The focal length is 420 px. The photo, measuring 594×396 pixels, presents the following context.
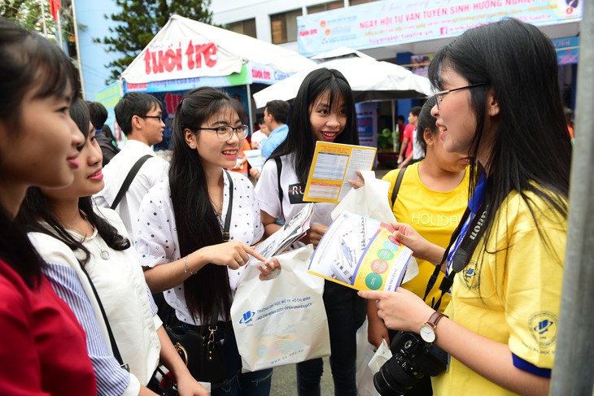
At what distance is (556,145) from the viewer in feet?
3.38

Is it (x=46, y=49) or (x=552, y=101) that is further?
(x=552, y=101)

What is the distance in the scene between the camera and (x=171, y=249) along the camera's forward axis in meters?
1.75

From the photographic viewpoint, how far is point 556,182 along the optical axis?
1002mm

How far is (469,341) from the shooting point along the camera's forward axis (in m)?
1.06

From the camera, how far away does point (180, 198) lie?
1775 mm

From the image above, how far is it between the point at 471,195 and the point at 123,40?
1491 cm

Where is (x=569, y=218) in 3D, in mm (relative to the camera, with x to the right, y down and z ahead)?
(355, 26, 549)

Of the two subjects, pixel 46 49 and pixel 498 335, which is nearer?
pixel 46 49

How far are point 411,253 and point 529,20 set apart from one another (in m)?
10.4

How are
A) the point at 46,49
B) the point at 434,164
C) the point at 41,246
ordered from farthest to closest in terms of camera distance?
the point at 434,164, the point at 41,246, the point at 46,49

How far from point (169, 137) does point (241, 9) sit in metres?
11.5

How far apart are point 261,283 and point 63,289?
2.55 ft

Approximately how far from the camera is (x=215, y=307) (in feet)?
5.75

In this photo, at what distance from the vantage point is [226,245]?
1.60 meters

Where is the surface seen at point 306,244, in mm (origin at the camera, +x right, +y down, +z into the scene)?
(47, 231, 2102)

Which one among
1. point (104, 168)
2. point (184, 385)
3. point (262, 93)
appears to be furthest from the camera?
point (262, 93)

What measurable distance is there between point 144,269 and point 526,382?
1.35 m

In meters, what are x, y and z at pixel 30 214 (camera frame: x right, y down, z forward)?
(-0.71, 0.04, 1.12)

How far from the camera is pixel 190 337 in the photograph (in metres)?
1.70

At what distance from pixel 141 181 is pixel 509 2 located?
10253 mm

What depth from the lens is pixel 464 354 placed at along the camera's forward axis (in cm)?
106

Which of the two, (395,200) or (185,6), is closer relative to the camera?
(395,200)
